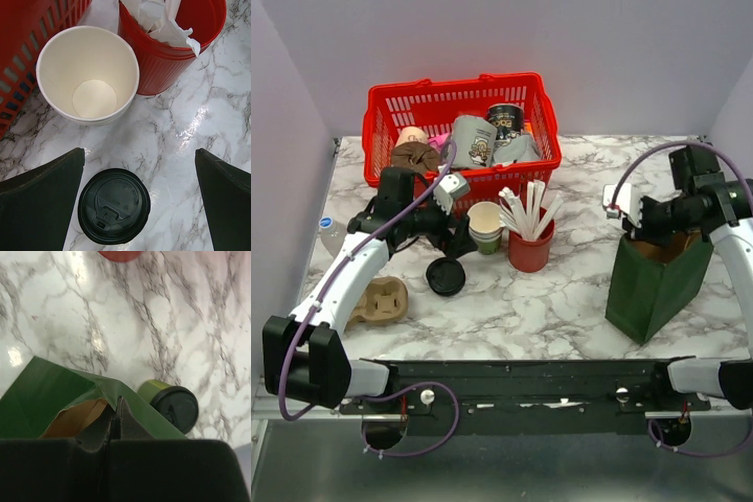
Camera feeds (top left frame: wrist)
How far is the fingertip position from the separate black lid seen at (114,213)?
6.3 in

